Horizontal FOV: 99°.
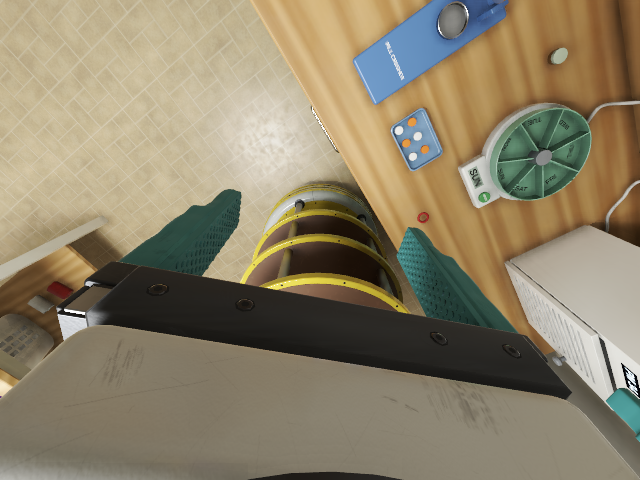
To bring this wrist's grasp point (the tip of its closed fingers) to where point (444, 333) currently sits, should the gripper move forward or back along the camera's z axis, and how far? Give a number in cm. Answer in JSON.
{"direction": "back", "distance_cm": 11.1}

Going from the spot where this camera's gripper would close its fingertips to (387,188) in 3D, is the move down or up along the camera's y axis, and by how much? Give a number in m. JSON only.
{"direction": "up", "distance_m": 0.098}

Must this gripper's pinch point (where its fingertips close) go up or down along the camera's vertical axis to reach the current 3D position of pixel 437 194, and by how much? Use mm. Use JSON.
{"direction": "up", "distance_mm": 87}

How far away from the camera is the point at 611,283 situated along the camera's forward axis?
48.3 cm

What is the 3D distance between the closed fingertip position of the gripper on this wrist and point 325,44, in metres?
0.432

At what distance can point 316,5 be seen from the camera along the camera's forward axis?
0.448 m

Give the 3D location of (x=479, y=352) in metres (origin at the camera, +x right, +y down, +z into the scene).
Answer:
(0.041, 0.029, 0.071)

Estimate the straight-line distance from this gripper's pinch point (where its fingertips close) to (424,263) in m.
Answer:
0.069

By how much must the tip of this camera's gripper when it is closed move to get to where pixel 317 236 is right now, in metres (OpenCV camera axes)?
(-0.010, -0.001, 0.653)

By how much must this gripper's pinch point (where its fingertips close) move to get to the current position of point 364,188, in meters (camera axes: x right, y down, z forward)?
(0.091, -0.098, 0.393)

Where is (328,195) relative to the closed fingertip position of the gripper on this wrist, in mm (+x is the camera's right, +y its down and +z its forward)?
(37, -195, 1085)

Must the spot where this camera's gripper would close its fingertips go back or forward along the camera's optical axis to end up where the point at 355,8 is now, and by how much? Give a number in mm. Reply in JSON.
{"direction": "forward", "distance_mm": 264}

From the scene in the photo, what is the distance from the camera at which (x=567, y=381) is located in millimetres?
1242

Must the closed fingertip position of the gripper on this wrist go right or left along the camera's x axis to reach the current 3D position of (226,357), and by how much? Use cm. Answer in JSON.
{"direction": "left", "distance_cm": 2.0}

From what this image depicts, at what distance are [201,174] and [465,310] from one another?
1524 millimetres

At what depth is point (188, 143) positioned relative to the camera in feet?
4.469

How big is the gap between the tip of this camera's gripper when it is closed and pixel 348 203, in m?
1.117

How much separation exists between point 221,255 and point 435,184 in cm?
136.0

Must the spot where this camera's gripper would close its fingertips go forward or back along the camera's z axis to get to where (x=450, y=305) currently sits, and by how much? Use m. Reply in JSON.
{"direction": "back", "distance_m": 0.066}

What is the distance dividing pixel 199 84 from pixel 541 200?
1.365 metres
